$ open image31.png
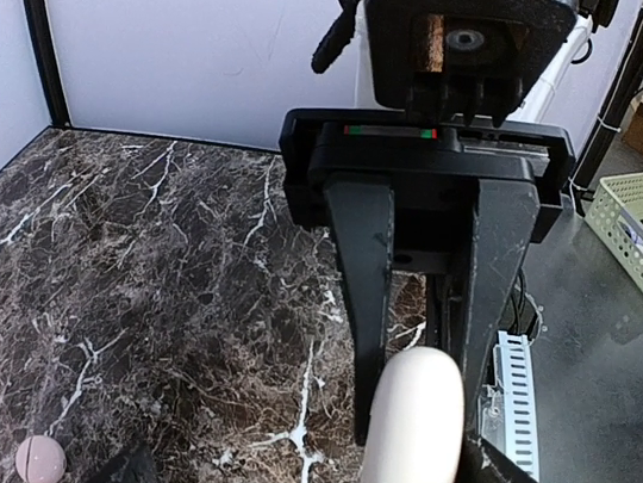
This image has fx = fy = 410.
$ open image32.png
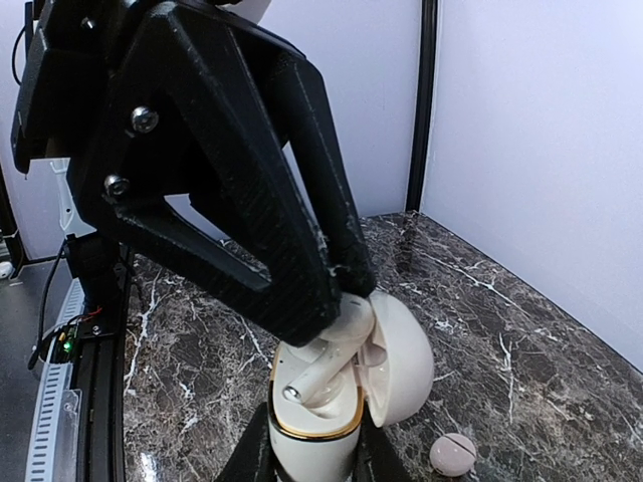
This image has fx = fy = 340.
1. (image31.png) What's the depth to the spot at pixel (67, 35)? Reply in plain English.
Maybe 606 mm.
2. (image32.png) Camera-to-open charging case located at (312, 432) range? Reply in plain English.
It's roughly 65 mm from the lens.
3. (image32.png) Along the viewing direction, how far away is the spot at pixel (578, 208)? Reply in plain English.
Roughly 481 mm from the viewpoint.
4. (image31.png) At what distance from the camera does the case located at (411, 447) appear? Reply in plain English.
The camera is 82 mm from the case located at (411, 447).
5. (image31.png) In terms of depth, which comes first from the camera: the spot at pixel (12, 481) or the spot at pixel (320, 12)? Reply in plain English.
Closer: the spot at pixel (12, 481)
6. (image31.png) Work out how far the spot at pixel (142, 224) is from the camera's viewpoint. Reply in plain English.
I'd say 496 mm.
